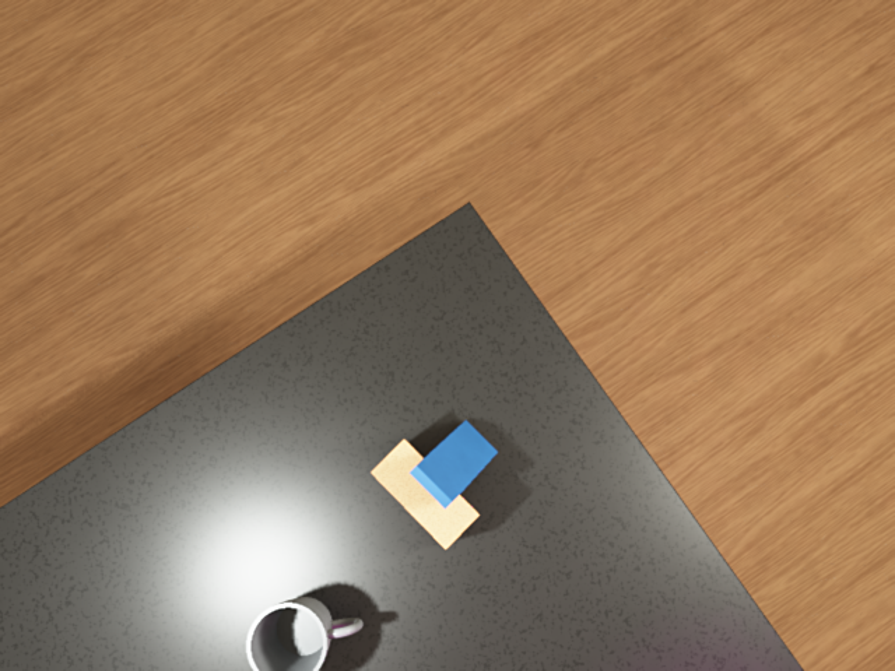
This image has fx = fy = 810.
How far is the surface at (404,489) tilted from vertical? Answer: 90°
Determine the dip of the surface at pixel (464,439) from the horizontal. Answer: 55°
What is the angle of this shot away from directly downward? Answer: 10°
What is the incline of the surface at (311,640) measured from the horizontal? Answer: 0°
